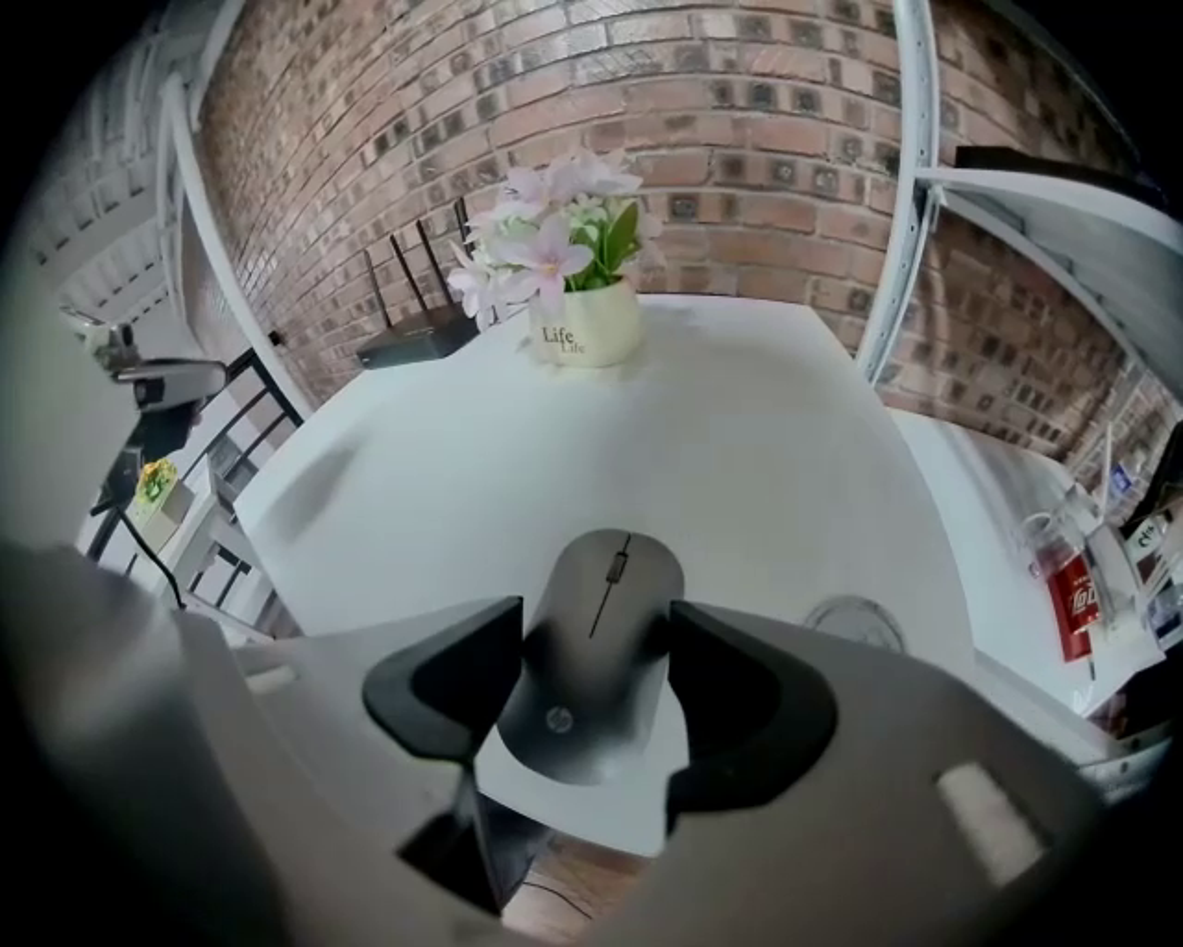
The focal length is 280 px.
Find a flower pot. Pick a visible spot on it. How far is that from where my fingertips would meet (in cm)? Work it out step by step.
Where the fingertips would meet: at (581, 596), depth ≈ 10.7 cm
Flower pot: at (594, 330), depth ≈ 25.6 cm
Ahead = object depth - fingertip depth = 25.6 - 10.7 = 14.9 cm
Right of the fingertips ≈ 0.2 cm
Down from the fingertips ≈ -18.4 cm
Straight-line distance = √(ahead² + right² + down²) = √(14.9² + 0.2² + (-18.4)²) = 23.7 cm
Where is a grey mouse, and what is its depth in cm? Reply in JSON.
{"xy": [577, 718], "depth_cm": 6.8}
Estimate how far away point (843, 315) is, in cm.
35.7
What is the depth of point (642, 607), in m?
0.099
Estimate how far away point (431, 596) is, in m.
0.140
